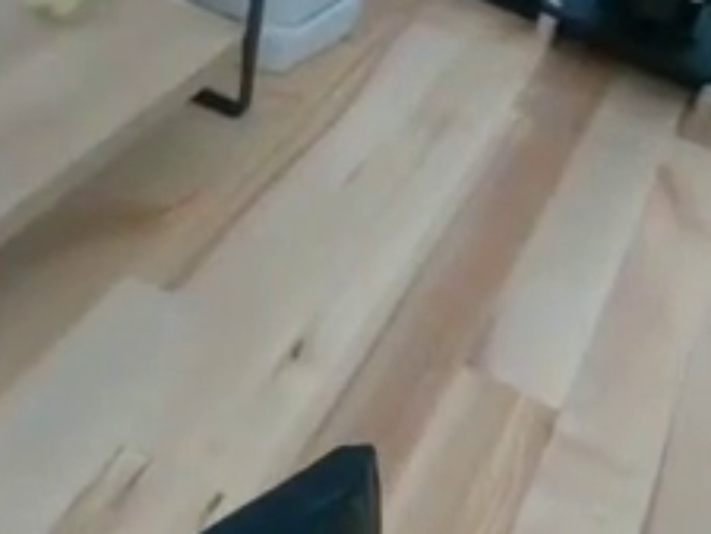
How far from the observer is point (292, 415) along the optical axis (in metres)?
0.38

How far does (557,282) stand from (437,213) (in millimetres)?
65

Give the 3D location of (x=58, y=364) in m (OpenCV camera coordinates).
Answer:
(-0.102, 0.035, 0.380)

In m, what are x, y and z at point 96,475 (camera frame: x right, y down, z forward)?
(-0.082, 0.068, 0.348)

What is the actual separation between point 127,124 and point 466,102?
0.666 feet

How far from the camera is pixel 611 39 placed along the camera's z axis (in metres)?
0.60

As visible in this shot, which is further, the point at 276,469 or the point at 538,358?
the point at 538,358

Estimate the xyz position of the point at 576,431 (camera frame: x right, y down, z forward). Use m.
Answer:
(0.088, 0.065, 0.395)

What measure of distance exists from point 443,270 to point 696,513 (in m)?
0.15

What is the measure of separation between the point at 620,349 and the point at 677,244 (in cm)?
8.9

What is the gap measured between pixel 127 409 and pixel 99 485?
0.107 feet

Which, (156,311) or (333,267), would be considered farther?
(333,267)

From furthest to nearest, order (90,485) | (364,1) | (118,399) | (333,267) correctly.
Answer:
(364,1), (333,267), (118,399), (90,485)

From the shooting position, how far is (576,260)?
1.546 ft

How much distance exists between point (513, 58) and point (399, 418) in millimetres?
286

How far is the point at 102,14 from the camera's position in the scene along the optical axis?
463 mm

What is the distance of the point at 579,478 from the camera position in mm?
378

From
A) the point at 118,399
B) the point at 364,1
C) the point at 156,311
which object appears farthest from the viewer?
the point at 364,1

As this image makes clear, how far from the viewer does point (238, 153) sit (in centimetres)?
48.4

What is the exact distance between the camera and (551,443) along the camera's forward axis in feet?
1.27

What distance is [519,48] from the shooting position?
1.989 ft

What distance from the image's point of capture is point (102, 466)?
0.35m
